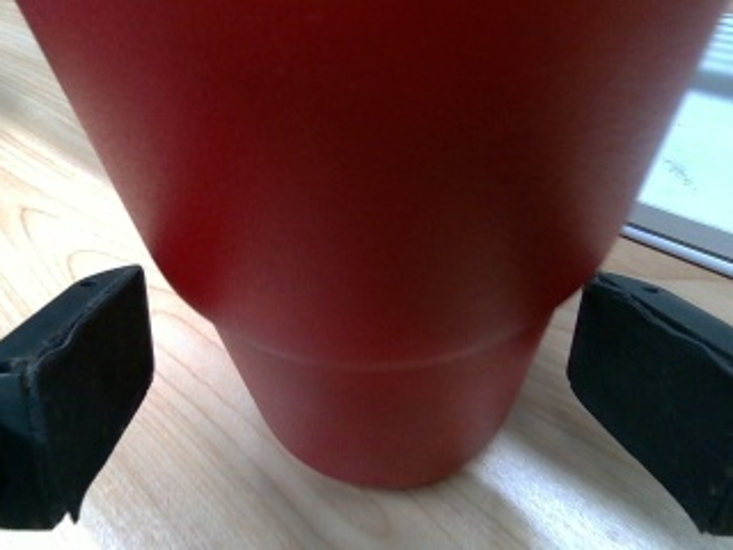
Q: Determine the distance from the spot at column 566, row 402 to the red cup at column 374, row 230. Give it in mm. Reply in plain English.
A: A string stretched from the spot at column 566, row 402 to the red cup at column 374, row 230 would measure 109 mm.
Q: In terms of distance to the camera, which is greater: the red cup at column 374, row 230 or the spot at column 14, row 207? Reply in plain English.
A: Ranking the red cup at column 374, row 230 and the spot at column 14, row 207 by depth, the farther comes out as the spot at column 14, row 207.
Q: In the actual world, the spot at column 342, row 477 is how far from the spot at column 688, row 108? Give it in mm. Reply in plain English.
A: A straight line from the spot at column 342, row 477 to the spot at column 688, row 108 would be 186 mm long.
